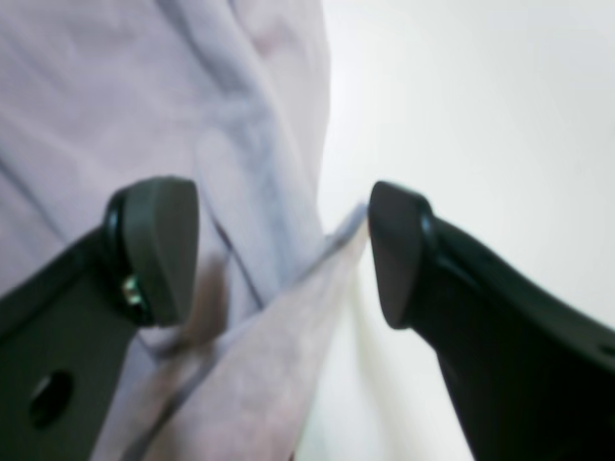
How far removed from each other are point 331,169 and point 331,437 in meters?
0.14

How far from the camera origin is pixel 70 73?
160mm

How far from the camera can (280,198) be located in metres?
0.16

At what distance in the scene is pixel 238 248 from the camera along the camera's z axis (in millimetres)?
152

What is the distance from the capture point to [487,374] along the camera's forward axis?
0.226ft

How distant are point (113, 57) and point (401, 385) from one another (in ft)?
0.72

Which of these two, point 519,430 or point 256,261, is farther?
point 256,261

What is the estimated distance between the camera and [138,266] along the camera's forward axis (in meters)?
0.08

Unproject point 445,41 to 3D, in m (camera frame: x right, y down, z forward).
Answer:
(0.070, -0.097, 0.184)

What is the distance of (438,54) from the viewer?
184mm

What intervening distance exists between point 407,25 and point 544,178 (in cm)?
10.9

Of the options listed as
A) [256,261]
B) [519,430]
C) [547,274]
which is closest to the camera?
[519,430]

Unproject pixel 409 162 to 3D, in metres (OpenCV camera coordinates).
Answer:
(0.051, -0.035, 0.183)

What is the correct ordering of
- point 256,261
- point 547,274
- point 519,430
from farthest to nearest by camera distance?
point 547,274
point 256,261
point 519,430

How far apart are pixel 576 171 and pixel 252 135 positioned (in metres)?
0.17

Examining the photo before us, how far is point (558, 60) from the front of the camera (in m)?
0.20

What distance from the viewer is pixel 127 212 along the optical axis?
76mm

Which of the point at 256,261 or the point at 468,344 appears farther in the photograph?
the point at 256,261

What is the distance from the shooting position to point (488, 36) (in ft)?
0.62

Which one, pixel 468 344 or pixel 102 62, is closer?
pixel 468 344

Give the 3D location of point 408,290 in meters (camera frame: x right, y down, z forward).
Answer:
(0.024, 0.014, 0.086)

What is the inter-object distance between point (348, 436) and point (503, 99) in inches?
7.63

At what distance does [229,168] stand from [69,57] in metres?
0.10
